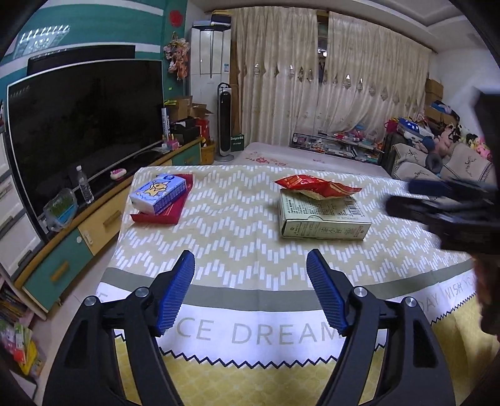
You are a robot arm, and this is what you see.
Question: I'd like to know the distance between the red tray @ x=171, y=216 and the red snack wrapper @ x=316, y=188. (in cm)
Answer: ~18.4 centimeters

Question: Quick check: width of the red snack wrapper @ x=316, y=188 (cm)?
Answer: ~2.5 centimeters

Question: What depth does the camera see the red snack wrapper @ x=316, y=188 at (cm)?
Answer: ~22.2 centimeters

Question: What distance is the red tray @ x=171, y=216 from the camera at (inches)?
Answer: ~9.1 inches

